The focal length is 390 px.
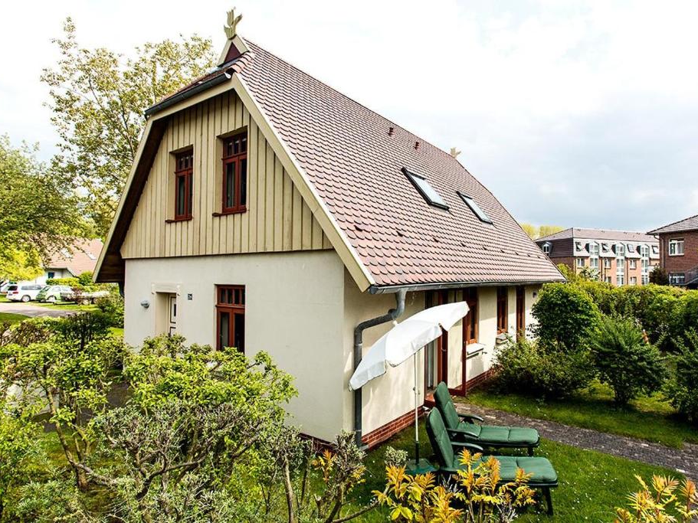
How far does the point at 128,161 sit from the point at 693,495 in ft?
81.5

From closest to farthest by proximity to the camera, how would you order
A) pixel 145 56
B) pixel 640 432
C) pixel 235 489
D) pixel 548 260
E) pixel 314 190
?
pixel 235 489, pixel 314 190, pixel 640 432, pixel 548 260, pixel 145 56

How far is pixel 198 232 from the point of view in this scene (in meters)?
8.57

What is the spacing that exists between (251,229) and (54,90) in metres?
19.9

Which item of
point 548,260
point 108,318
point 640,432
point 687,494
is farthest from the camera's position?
point 548,260

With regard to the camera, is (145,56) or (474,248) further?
(145,56)

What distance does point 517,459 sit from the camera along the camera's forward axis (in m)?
5.22

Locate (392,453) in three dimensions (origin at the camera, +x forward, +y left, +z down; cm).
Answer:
(352, -40, 174)

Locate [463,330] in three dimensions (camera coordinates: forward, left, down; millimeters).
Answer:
(9217, -2748, 1644)

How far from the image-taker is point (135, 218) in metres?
10.4

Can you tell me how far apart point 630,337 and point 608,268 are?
2537 inches

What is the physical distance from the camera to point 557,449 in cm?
664

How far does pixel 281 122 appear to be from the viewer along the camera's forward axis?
23.6 ft

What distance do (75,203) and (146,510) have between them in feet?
81.8

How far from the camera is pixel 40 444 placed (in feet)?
14.2

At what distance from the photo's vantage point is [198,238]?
28.0ft

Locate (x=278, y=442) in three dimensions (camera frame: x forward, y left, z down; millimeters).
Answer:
(3354, 599, 1548)

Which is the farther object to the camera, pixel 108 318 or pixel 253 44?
pixel 108 318

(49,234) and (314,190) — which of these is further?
(49,234)

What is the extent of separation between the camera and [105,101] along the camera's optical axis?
68.1ft

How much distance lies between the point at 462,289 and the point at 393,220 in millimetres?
3307

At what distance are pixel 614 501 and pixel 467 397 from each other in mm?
4687

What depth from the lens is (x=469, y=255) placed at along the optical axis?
9.21m
